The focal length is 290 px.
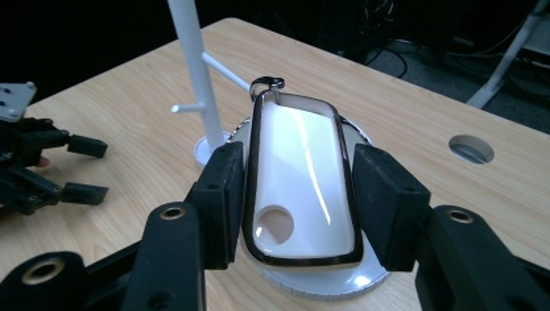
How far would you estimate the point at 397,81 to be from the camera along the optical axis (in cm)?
44.9

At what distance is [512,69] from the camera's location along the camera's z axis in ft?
5.24

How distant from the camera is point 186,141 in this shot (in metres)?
0.38

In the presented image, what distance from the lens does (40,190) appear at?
0.27 meters

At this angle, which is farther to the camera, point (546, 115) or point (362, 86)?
point (546, 115)

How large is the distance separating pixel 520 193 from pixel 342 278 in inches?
8.86

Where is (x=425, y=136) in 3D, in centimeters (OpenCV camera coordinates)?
(19.3, -2.4, 36.6)

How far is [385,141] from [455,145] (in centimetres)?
9.4

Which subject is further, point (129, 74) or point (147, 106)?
point (129, 74)

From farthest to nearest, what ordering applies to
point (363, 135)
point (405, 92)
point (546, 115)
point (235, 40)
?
point (546, 115)
point (235, 40)
point (405, 92)
point (363, 135)

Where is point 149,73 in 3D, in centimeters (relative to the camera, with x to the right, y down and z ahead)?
(-22.0, -14.5, 50.2)

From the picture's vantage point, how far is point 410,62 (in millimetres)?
1665

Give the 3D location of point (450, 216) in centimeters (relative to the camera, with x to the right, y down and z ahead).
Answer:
(4.2, 1.5, 6.8)

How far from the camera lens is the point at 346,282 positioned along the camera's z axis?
0.23 meters

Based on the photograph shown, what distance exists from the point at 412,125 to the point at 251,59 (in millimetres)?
293

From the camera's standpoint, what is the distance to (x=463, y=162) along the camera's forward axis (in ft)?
1.10

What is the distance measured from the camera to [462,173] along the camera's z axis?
1.065 feet

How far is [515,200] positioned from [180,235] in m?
0.36

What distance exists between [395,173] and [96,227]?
318 mm

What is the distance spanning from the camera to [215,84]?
1.538ft

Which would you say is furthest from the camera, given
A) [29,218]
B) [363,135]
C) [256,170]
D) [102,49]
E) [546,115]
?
[546,115]

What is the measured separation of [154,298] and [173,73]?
50.6cm

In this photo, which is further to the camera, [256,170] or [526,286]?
[256,170]
